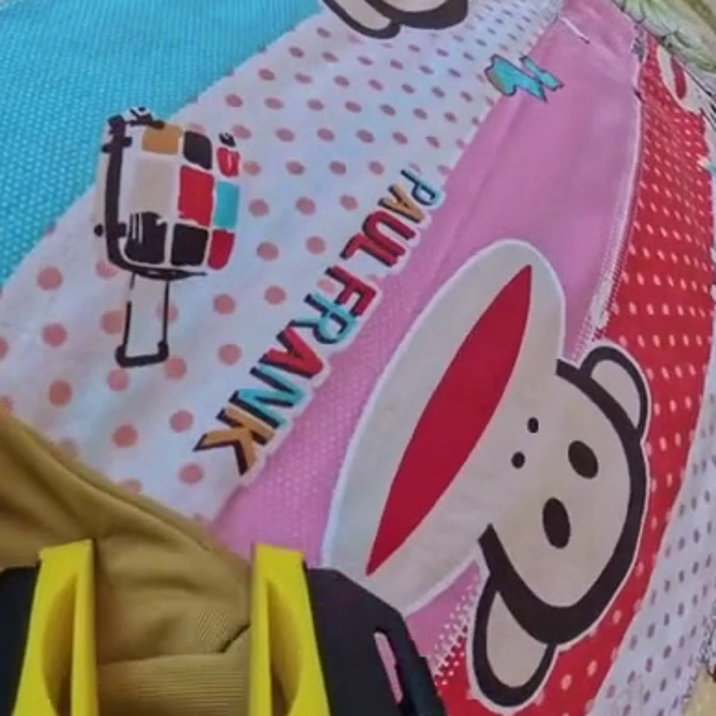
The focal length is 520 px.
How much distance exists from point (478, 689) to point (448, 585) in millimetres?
54

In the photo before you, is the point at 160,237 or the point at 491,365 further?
the point at 491,365

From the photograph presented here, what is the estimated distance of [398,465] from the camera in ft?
0.719

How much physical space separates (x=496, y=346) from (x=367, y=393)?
8.7 centimetres

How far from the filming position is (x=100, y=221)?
18.8 centimetres

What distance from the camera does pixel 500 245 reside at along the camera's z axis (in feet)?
1.010

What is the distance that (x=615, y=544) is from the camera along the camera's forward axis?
0.288m

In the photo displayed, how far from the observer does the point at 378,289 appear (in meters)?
0.247

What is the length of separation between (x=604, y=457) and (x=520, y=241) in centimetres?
12.8

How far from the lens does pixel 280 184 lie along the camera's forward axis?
24.6cm

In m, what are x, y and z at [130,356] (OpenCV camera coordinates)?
(-0.078, -0.004, 0.174)

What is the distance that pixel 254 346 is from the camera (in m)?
0.202

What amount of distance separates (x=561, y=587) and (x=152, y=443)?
21.8 centimetres

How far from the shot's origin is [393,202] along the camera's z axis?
27.9cm

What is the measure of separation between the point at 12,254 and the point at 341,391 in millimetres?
136

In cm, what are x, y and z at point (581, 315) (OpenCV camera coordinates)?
(13.6, -3.3, 32.5)

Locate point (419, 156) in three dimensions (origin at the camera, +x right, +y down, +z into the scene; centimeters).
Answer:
(4.0, -11.5, 30.7)

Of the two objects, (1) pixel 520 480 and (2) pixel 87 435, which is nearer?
(2) pixel 87 435

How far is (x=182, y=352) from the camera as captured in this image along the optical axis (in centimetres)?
18.5

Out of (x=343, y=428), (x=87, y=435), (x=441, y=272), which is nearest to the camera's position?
(x=87, y=435)

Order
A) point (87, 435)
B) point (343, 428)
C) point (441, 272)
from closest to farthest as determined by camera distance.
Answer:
point (87, 435) < point (343, 428) < point (441, 272)

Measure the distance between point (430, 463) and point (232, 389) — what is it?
9.2cm

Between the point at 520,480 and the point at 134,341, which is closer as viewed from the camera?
the point at 134,341
